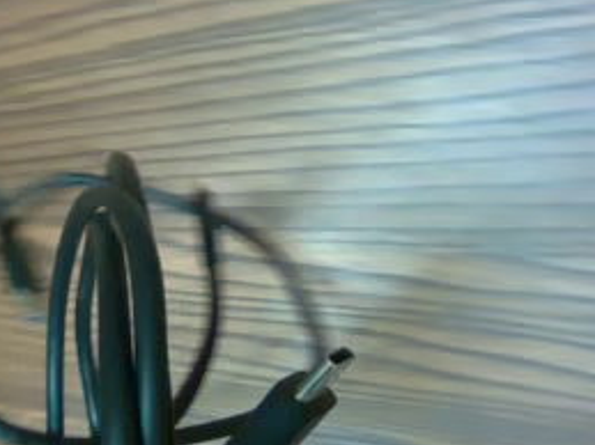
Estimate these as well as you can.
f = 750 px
the spot at pixel x=242, y=402 distance from lens	29.7 cm
the spot at pixel x=269, y=152 camera range	29.8 cm
viewer distance to the spot at pixel x=495, y=363	28.3 cm
direct distance the spot at pixel x=63, y=177–the spot at pixel x=242, y=402	12.2 cm
Euclidean distance the spot at pixel x=529, y=239 to the spot at pixel x=269, y=152	9.9 cm
